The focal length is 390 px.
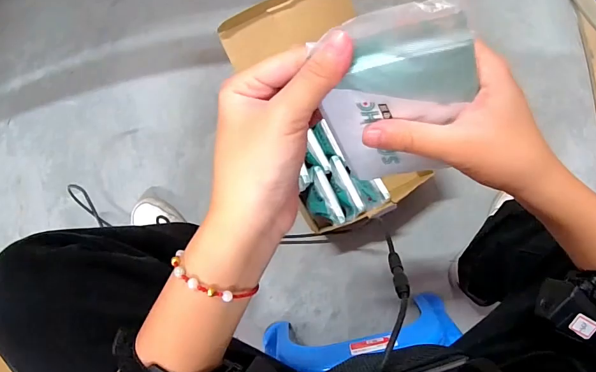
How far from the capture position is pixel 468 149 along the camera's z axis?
0.595 ft

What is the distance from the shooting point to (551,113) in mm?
607

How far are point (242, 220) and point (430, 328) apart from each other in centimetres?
40.0

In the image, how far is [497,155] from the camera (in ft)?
0.583

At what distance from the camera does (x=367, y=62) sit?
0.180 metres

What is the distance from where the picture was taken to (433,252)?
0.609 meters

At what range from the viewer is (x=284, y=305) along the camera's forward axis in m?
0.615

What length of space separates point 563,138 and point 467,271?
33.9cm

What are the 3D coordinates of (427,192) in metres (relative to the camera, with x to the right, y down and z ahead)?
(0.209, 0.008, 0.609)

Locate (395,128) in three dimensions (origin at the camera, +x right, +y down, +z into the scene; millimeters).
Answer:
(50, -31, 198)

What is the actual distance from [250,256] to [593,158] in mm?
726

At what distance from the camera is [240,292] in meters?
0.196

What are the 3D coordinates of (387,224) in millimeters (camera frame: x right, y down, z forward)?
(141, 61, 605)

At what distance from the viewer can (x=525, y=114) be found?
7.13 inches

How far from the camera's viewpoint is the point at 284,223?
20.1cm
